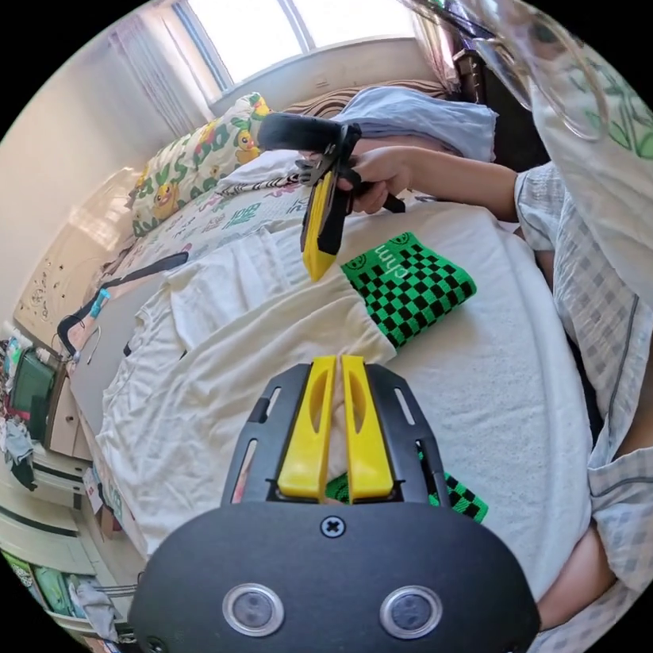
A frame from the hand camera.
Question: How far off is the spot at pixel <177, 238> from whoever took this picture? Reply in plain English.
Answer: The spot at pixel <177, 238> has a depth from the camera of 76.3 cm.

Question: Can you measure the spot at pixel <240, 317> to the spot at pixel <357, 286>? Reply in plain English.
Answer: Going straight from the spot at pixel <240, 317> to the spot at pixel <357, 286> covers 14.9 cm.

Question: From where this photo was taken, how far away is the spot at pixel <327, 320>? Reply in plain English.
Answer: The picture puts the spot at pixel <327, 320> at a depth of 21.0 cm.

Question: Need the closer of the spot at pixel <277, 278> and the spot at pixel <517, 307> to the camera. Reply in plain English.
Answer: From the camera's viewpoint, the closer of the spot at pixel <277, 278> and the spot at pixel <517, 307> is the spot at pixel <517, 307>.

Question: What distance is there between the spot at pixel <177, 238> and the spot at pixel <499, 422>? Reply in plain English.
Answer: Taking depth into account, the spot at pixel <177, 238> and the spot at pixel <499, 422> are 107.2 cm apart.

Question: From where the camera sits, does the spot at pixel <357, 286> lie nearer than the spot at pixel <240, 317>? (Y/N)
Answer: Y

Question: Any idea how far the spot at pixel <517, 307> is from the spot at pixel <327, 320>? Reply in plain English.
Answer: The straight-line distance between the spot at pixel <517, 307> and the spot at pixel <327, 320> is 19.8 cm.

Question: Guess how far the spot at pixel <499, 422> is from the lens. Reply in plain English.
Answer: The camera sees the spot at pixel <499, 422> at a depth of 13.1 cm.

